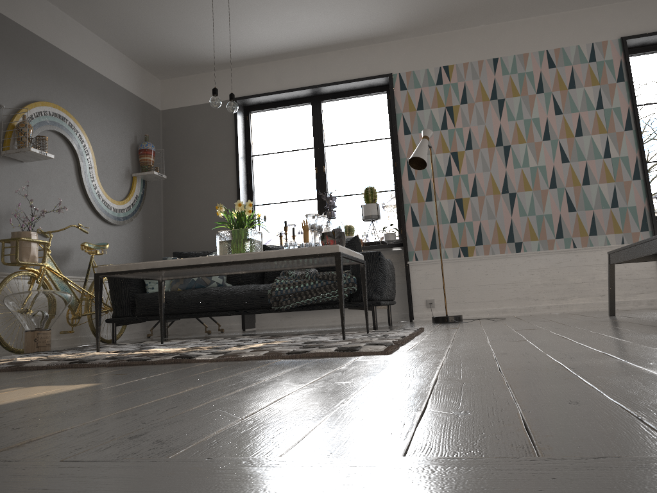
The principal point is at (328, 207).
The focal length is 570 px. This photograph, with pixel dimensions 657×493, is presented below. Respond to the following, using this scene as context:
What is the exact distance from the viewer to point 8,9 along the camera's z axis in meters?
4.54

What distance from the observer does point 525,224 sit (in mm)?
5558

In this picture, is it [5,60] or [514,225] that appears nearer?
[5,60]

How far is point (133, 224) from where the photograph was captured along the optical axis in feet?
19.5

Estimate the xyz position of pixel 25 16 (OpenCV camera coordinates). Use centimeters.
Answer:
(-252, -159, 471)

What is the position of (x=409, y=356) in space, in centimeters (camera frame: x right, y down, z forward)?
(28, 52, 197)

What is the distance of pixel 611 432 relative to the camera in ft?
2.45

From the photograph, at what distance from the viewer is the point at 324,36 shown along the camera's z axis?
19.6ft

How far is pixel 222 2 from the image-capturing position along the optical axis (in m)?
5.20

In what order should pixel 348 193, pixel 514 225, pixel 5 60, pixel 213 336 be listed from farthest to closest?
pixel 348 193 > pixel 514 225 > pixel 213 336 > pixel 5 60

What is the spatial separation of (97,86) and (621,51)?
5168 mm

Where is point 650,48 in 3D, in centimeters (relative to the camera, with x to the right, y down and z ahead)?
(324, -160, 572)

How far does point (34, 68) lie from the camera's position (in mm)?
4760

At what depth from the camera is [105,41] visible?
228 inches

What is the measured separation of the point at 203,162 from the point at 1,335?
294 cm

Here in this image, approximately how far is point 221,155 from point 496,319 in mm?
3477

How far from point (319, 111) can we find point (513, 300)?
2.92m

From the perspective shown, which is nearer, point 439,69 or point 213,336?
point 213,336

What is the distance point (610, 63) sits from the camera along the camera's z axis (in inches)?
221

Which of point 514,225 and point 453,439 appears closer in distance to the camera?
point 453,439

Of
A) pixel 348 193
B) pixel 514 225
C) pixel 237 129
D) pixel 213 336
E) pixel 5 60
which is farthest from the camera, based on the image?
pixel 348 193

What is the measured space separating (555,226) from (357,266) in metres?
2.36

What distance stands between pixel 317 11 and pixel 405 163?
1.76 meters
